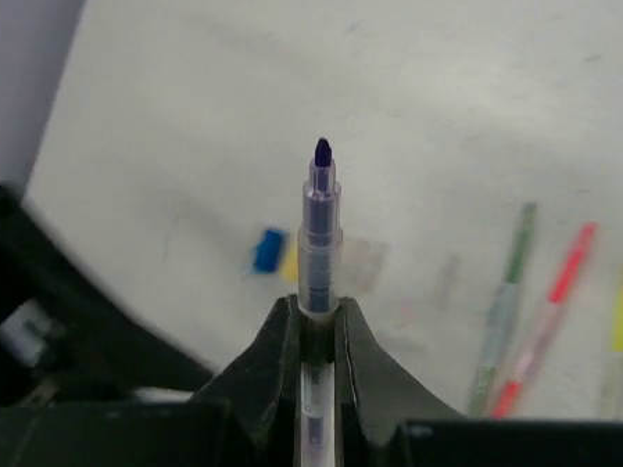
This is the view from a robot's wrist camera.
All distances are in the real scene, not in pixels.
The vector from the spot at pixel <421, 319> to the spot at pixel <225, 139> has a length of 0.21 m.
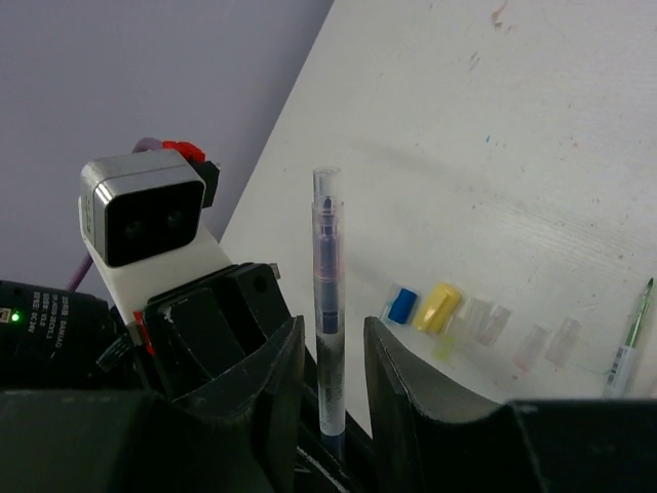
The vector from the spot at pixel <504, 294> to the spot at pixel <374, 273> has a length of 0.14 m.
